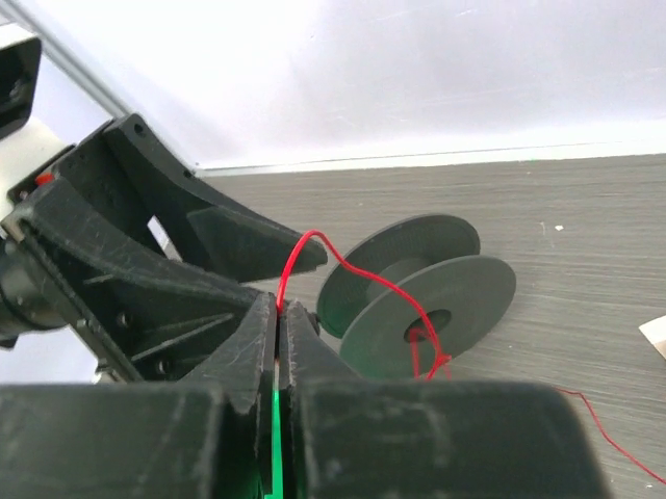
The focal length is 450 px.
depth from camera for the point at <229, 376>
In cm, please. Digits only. 8.2
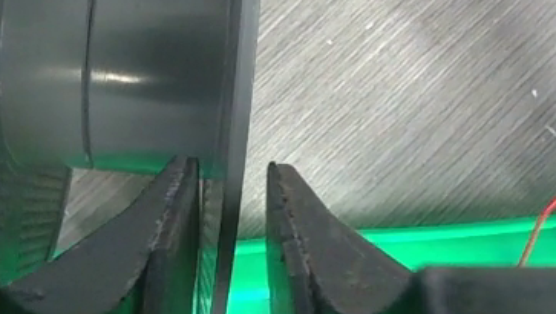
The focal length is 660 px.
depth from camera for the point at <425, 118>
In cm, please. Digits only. 33.5
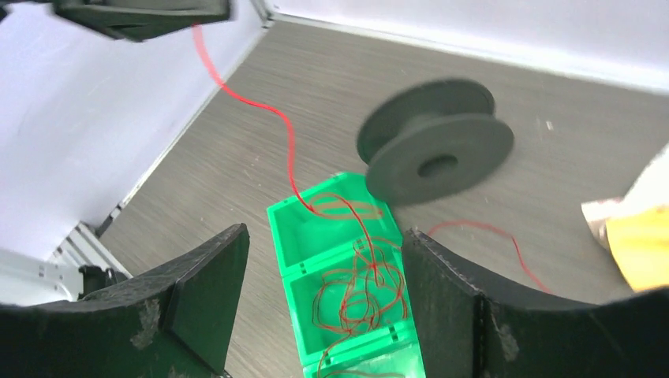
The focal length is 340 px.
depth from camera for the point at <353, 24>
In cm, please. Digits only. 80.6
